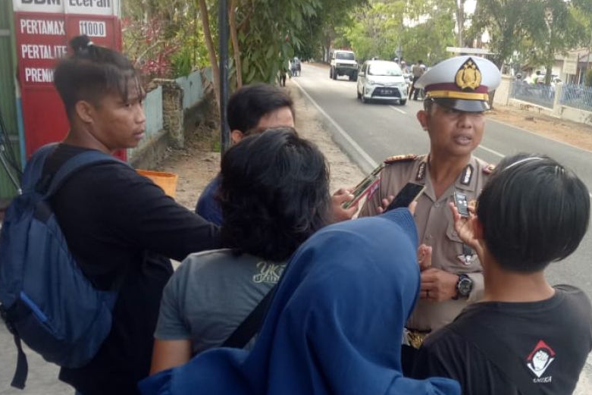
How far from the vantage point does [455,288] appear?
6.61 ft

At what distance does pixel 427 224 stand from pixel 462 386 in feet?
3.45

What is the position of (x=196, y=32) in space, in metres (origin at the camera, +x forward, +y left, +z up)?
(10.69, 1.68, 2.82)

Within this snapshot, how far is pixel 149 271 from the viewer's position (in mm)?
1808

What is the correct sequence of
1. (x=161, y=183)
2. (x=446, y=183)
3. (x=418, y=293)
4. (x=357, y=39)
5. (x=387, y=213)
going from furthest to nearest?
(x=357, y=39) → (x=161, y=183) → (x=446, y=183) → (x=387, y=213) → (x=418, y=293)

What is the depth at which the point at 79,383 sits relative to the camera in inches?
72.8

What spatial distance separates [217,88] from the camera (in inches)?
336

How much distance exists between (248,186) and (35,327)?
82 cm

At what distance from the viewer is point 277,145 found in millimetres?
1270

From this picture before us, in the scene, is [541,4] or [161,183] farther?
[541,4]

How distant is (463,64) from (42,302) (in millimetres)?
1670

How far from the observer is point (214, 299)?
1.26 m

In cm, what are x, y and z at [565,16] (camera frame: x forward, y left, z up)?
(2176, -977, 656)

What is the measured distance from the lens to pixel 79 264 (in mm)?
1683

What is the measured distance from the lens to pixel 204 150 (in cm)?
1043

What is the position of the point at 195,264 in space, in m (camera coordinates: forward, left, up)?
(1.31, 0.21, -0.14)

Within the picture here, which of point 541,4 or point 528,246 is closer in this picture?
point 528,246

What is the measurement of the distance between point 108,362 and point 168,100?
27.2 ft

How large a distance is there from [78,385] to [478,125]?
1.61m

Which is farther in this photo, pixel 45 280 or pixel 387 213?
pixel 45 280

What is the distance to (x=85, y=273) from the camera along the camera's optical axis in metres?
1.69

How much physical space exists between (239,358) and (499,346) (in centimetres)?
61

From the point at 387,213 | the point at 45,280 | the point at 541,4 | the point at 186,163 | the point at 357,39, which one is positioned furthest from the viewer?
the point at 357,39
